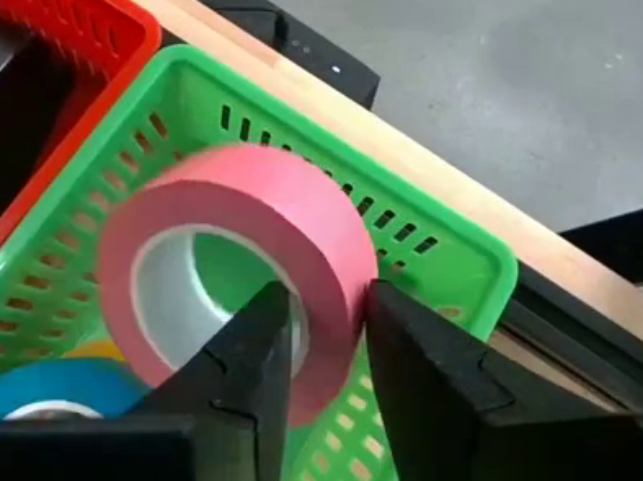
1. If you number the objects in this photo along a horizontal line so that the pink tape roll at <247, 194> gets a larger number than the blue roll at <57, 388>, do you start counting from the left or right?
Left
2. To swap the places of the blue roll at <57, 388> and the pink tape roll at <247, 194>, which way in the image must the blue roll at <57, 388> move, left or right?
Right
